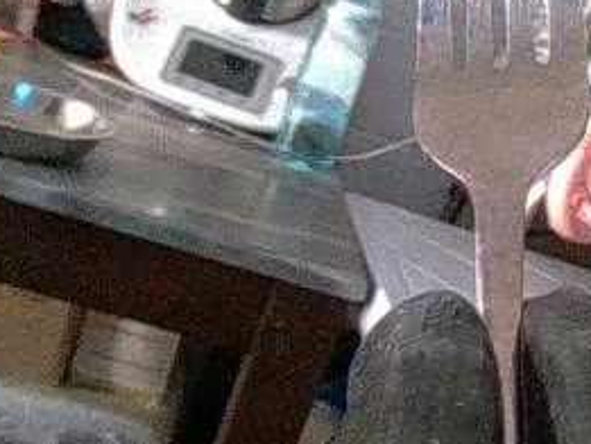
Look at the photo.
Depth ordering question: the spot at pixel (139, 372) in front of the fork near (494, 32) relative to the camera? no
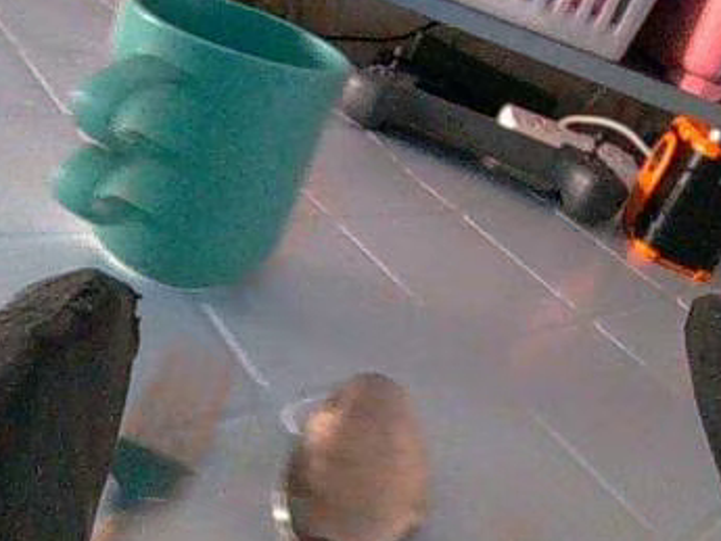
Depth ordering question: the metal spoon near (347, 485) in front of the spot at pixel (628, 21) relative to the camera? yes
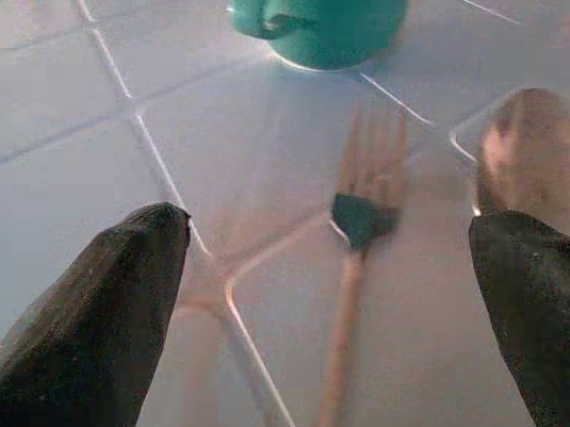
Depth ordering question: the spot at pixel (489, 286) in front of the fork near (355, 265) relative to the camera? yes
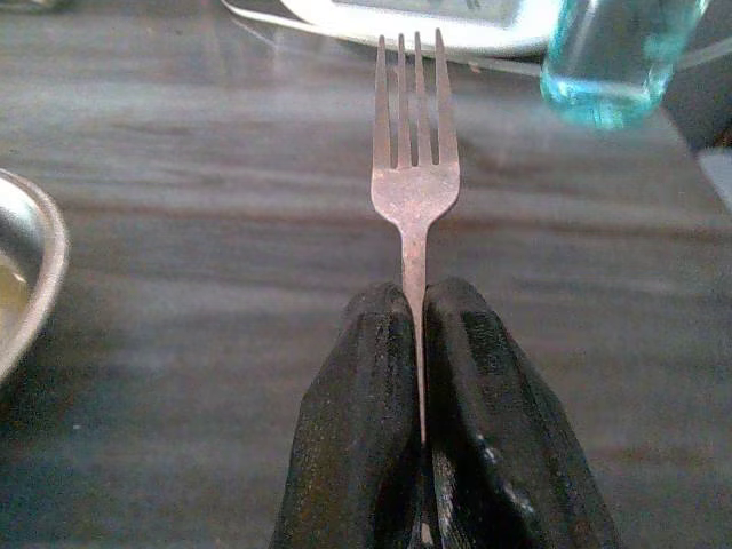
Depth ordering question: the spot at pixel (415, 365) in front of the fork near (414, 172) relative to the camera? yes
